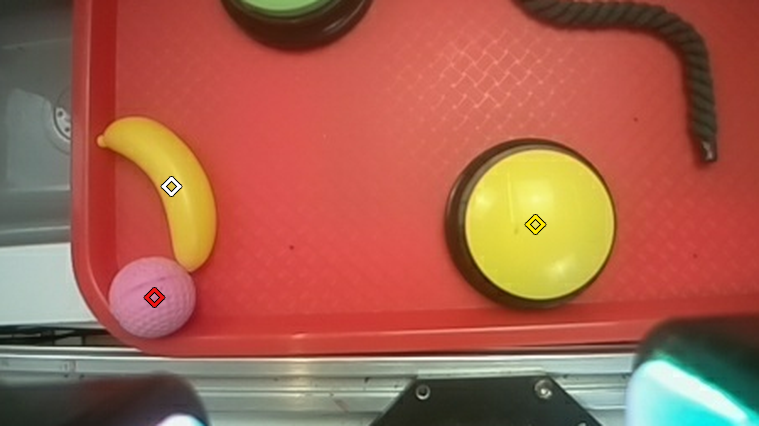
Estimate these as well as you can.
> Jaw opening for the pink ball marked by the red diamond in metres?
0.042 m
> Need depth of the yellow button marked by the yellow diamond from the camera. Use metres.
0.262 m
